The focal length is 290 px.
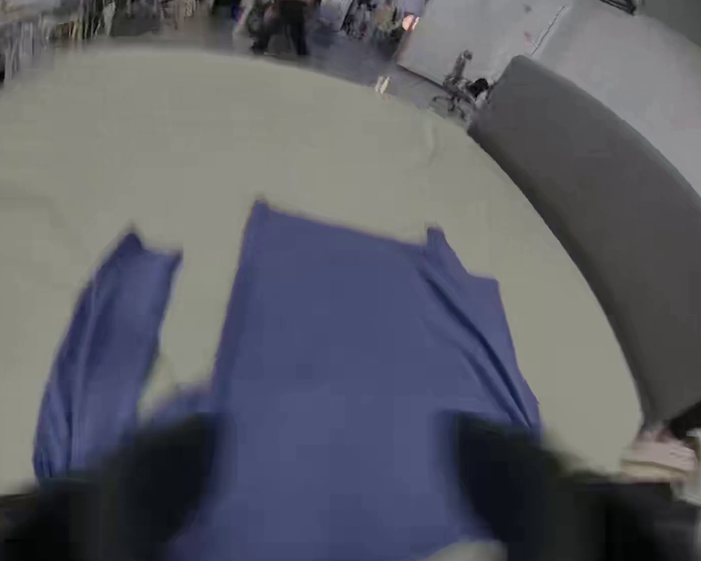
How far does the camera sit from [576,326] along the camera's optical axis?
56.5cm

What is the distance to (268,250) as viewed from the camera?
13.08 inches

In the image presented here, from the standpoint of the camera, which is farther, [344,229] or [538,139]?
[538,139]

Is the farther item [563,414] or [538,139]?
[538,139]

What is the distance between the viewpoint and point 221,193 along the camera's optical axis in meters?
0.356

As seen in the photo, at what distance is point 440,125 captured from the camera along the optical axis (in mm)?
1094

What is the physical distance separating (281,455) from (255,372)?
0.078 m

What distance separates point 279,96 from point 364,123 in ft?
0.796

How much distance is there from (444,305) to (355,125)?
1.779 ft

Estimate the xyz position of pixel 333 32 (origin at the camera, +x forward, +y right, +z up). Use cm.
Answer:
(414.2, -21.9, 469.1)

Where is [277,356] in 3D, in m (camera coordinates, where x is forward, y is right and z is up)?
(0.259, -0.068, -0.072)

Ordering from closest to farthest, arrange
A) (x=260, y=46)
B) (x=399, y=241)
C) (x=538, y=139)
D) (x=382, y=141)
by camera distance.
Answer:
(x=399, y=241) < (x=382, y=141) < (x=538, y=139) < (x=260, y=46)

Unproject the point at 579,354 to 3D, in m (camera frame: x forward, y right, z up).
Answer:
(0.501, 0.512, -0.160)

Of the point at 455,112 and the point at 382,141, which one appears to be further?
the point at 455,112

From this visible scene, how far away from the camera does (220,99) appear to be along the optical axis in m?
0.532

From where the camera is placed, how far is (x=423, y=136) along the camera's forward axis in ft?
2.854

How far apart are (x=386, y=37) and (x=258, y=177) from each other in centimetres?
751.6

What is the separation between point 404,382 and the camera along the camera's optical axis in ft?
0.954

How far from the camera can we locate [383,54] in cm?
569.1

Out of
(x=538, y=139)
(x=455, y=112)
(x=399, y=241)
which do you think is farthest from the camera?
(x=455, y=112)

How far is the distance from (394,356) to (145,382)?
0.816 feet

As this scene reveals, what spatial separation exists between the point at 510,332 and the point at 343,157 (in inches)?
17.53

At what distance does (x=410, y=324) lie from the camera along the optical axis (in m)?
0.344
